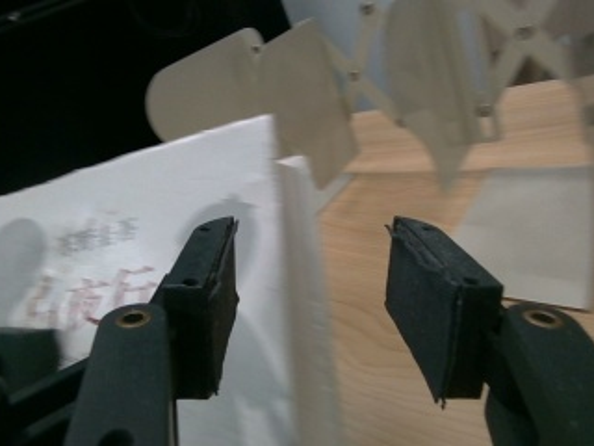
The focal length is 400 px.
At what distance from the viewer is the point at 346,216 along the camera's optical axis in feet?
1.183

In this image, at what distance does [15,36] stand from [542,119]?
0.742 m

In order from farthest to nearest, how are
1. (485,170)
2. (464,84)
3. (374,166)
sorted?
(374,166)
(485,170)
(464,84)

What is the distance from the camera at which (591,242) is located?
22.7 cm

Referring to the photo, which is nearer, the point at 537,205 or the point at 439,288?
the point at 439,288

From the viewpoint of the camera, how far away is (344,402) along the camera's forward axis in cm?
21.1

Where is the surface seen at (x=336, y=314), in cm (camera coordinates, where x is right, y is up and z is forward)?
(2.6, -6.0, 26.5)

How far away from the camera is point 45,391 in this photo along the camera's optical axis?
0.202ft

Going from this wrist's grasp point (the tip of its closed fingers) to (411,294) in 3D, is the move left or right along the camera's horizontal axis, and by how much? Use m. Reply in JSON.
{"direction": "right", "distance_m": 0.020}

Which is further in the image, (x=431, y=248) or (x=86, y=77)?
(x=86, y=77)

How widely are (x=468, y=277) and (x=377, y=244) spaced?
241 millimetres

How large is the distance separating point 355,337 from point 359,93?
0.233m

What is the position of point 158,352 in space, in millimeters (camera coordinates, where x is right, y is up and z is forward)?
(-21, -19, 60)

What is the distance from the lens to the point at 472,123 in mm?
316

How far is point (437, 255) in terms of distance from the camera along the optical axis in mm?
79

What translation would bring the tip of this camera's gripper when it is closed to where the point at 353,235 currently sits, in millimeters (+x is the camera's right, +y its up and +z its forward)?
(42, -3, 220)

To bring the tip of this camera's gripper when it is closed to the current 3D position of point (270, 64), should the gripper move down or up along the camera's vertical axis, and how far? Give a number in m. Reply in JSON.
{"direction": "up", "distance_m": 0.140}

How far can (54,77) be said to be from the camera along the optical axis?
2.170 feet

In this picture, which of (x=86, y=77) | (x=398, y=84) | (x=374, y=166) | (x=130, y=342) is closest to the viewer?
(x=130, y=342)

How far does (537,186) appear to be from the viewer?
285mm

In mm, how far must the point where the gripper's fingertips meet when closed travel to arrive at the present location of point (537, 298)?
160

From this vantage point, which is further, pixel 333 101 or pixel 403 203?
pixel 333 101

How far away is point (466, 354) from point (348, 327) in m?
0.187

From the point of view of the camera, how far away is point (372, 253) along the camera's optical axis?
301 millimetres

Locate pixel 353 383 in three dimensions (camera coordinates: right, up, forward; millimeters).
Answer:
(30, -86, 218)

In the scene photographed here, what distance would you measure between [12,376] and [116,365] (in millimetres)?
104
